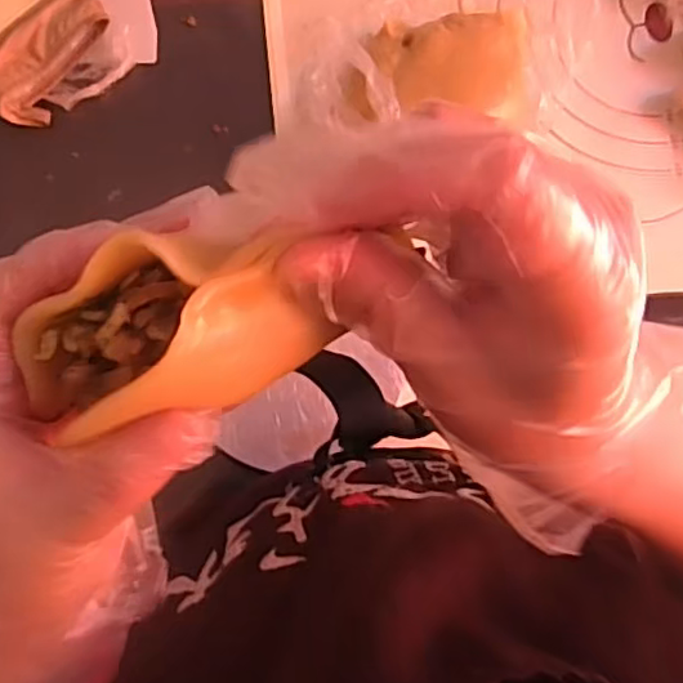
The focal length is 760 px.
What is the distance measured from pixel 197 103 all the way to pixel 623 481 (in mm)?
556

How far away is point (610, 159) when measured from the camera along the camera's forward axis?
2.336ft

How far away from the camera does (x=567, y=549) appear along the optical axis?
25.8cm

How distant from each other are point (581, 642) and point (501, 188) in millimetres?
169

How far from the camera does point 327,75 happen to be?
1.900 ft

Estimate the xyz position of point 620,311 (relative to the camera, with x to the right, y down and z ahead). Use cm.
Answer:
(6.3, -0.8, 17.8)

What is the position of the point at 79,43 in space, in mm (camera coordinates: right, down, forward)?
(-240, -272, 650)

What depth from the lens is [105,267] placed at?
0.189 metres

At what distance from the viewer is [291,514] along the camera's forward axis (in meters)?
0.370

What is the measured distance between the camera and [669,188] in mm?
711

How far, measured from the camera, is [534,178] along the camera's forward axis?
155 mm

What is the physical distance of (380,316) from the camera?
19.3cm

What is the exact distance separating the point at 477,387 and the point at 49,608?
5.58 inches

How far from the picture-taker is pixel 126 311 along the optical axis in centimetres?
19.6

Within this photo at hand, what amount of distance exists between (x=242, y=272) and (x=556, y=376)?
3.16 inches

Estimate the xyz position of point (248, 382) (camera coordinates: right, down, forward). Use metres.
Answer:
(-0.026, 0.010, 0.206)
